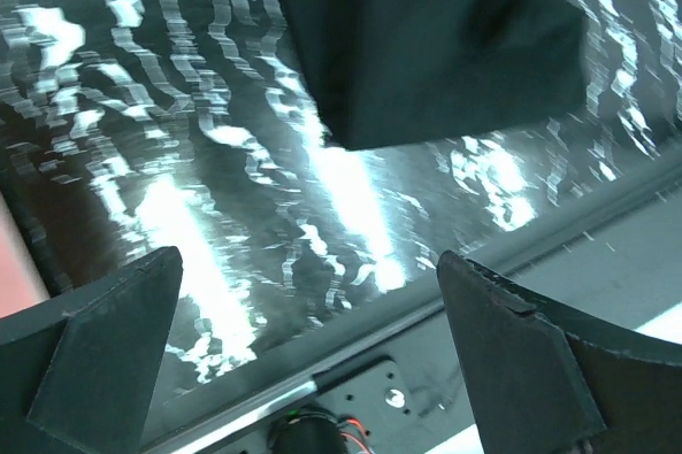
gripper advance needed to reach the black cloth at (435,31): 25.9cm
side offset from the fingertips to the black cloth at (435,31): right by 9.7cm
